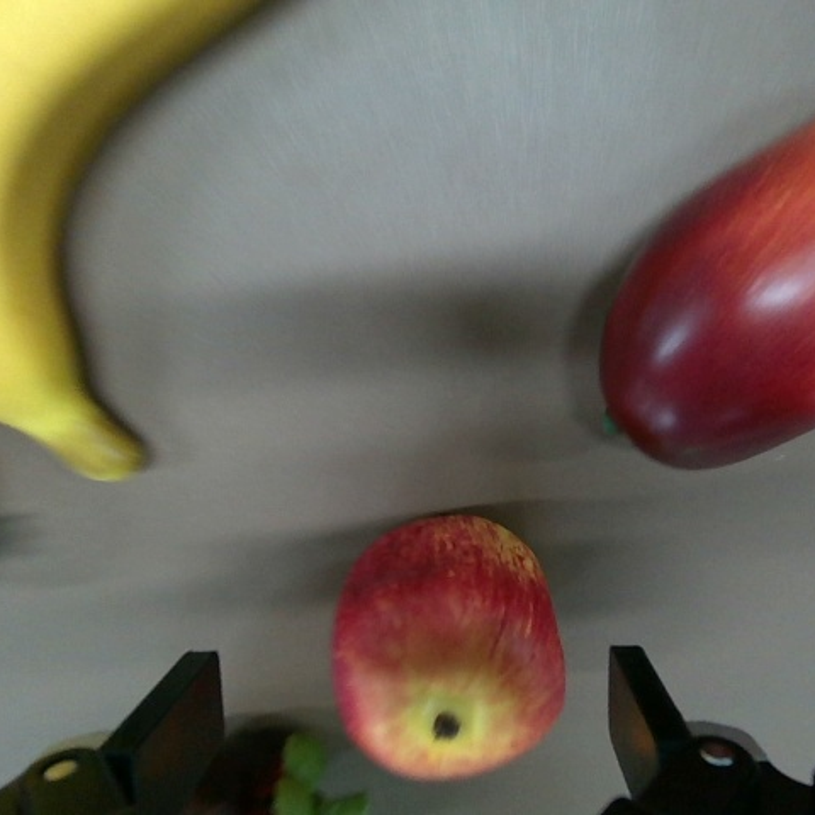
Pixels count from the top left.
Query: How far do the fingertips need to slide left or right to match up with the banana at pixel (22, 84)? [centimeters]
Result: 8.9 cm left
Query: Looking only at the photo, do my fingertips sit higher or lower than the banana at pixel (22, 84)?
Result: lower
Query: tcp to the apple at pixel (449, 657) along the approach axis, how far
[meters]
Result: 0.009 m
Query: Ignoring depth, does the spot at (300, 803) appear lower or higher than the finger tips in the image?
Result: lower
